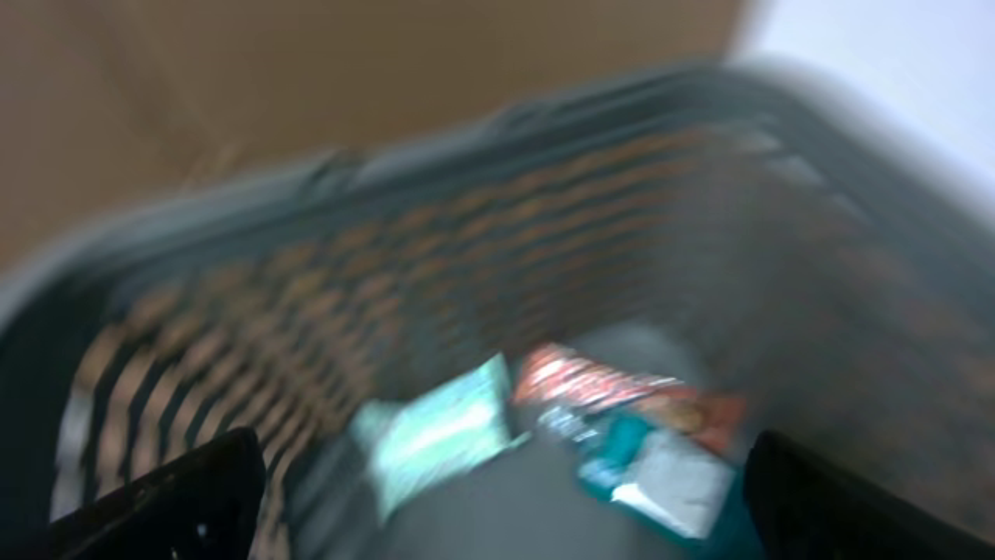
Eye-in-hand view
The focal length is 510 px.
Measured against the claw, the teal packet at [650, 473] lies right.
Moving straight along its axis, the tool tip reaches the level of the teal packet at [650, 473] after 7.7 in.
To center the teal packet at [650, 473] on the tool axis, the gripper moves 4.3 in to the right and 8.4 in down.
